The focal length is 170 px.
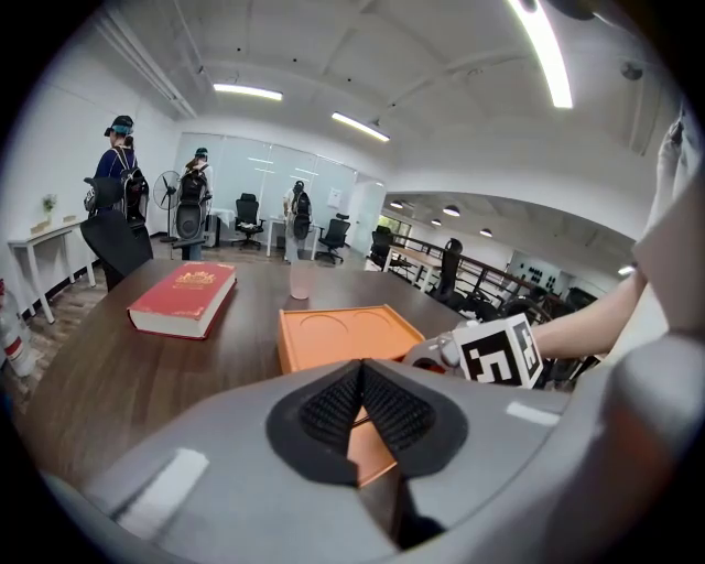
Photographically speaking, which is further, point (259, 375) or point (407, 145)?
point (407, 145)

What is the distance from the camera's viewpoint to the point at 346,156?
11.495 ft

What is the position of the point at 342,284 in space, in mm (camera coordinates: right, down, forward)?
(-55, 19, 657)

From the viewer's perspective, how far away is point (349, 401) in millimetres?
87

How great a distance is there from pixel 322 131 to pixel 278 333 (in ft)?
14.795

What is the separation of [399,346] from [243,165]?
14.278ft

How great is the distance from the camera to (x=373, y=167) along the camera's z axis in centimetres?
386.4

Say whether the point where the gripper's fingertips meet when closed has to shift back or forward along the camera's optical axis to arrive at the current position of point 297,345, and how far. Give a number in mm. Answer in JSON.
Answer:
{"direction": "forward", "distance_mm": 111}

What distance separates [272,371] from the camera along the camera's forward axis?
23.5 cm

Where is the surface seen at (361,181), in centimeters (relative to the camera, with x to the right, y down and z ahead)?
(16.8, -280.5, 430.3)

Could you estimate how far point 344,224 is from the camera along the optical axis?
3746 millimetres

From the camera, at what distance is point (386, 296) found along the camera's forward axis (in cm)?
65.1

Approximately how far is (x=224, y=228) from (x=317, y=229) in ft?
6.759

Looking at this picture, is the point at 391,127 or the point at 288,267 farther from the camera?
the point at 391,127

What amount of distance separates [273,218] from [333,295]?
325.9 centimetres

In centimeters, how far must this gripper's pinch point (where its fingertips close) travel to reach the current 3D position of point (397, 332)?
22.3

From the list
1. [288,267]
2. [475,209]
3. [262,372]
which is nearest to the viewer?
[262,372]

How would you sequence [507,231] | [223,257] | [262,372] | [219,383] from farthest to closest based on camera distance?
[507,231] → [223,257] → [262,372] → [219,383]

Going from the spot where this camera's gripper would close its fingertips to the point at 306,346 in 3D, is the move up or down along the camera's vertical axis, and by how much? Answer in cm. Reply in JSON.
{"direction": "down", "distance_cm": 4.2}

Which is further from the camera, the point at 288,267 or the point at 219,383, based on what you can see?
the point at 288,267

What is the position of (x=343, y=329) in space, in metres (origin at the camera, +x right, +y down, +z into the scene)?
(-0.022, 0.088, 0.284)

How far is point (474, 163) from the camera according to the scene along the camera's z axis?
7.193 ft

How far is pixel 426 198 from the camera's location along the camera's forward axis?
4.277 metres

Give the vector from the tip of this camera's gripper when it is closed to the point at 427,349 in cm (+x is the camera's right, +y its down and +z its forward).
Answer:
(9.0, 4.2, 9.6)

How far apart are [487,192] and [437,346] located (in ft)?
10.409

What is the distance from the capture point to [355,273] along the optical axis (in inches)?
32.94

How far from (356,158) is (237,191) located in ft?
9.477
